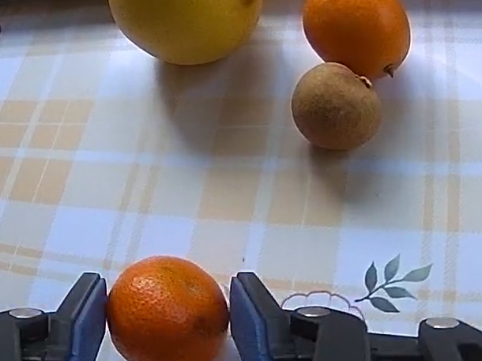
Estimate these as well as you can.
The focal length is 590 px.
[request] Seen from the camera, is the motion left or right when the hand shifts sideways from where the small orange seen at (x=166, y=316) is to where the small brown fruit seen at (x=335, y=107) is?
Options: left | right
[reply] right
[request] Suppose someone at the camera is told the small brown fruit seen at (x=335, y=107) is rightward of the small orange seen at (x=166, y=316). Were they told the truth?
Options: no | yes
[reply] yes
